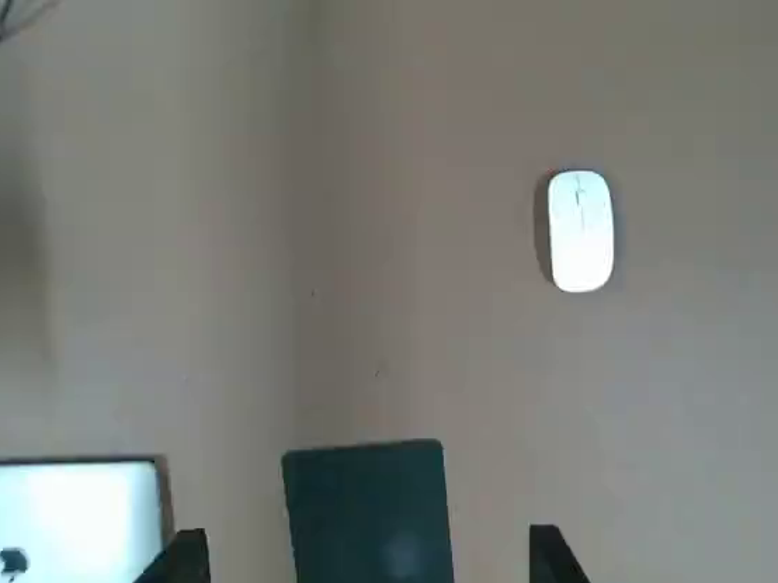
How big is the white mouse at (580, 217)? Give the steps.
Physical span ≈ 11.2 cm
Endpoints: (580, 170), (580, 291)
Span in the image = 291 − 170 = 121 px
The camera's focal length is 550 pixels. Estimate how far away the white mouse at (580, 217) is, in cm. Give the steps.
Depth = focal length × physical span / span in the image = 550 × 11.2 / 121 = 50.9 cm
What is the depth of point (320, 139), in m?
0.514
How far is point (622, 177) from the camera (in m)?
0.515
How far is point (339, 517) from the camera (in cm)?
55.5
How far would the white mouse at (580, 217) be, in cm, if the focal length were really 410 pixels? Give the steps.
Depth = focal length × physical span / span in the image = 410 × 11.2 / 121 = 38.0 cm
